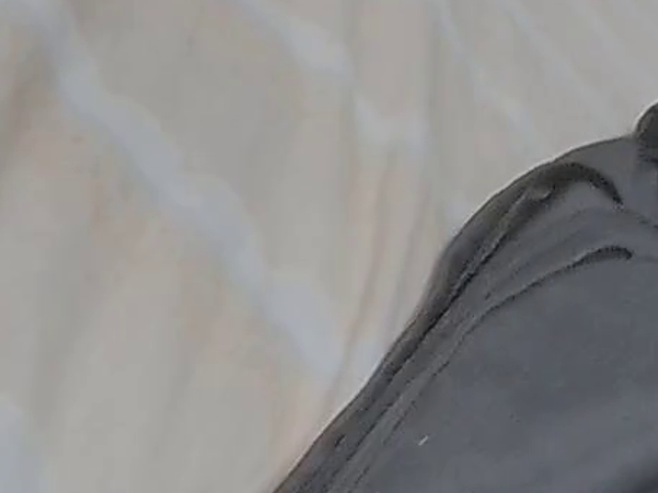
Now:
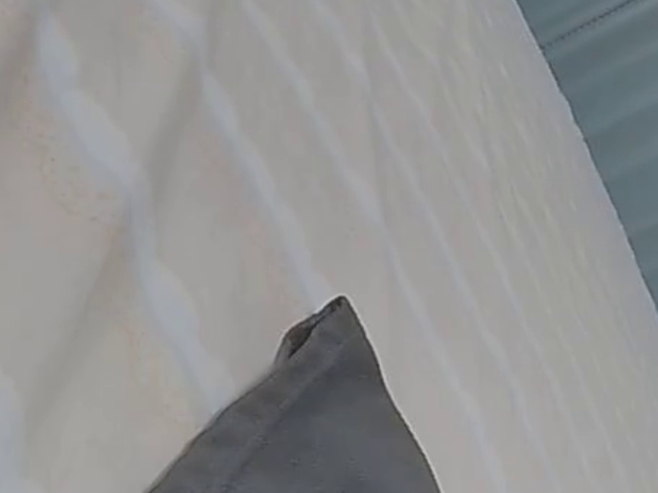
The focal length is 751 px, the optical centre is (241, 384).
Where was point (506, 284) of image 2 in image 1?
out of view
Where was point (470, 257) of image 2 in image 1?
out of view
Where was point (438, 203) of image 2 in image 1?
out of view
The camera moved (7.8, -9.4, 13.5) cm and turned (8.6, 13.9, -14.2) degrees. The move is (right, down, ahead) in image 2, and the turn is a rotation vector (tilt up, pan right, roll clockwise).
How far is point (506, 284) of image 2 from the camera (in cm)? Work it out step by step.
In image 1: out of view, so can't triangulate
Estimated depth ≈ 45.5 cm
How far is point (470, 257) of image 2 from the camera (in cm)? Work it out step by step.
In image 1: out of view, so can't triangulate
Estimated depth ≈ 41.8 cm
